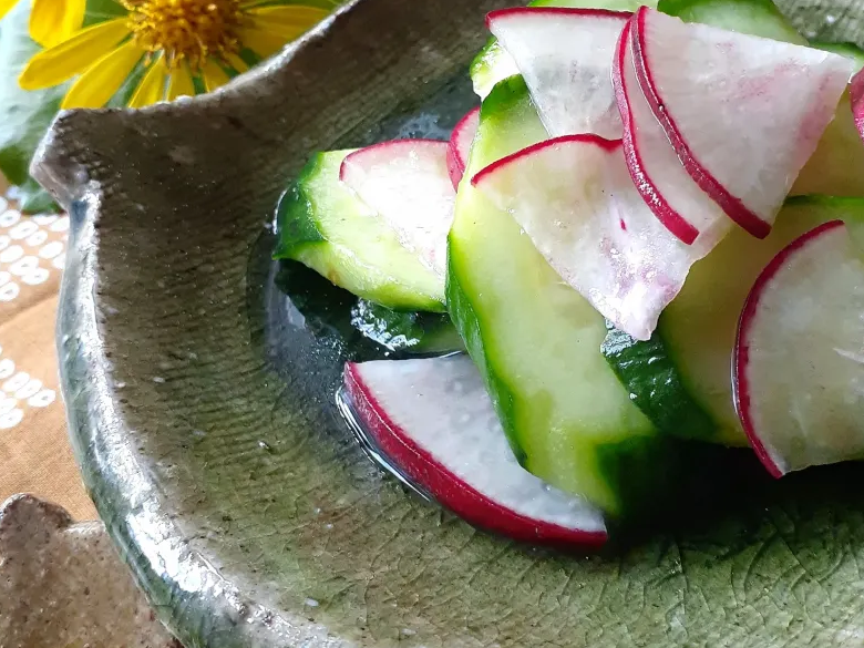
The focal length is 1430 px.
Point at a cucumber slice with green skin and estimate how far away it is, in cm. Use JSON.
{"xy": [540, 336], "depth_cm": 16.6}
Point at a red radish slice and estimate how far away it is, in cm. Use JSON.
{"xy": [463, 449], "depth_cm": 17.5}
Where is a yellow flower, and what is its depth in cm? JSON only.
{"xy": [180, 13], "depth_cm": 21.6}
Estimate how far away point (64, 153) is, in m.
0.189
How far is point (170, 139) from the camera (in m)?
0.201
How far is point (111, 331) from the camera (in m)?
0.178
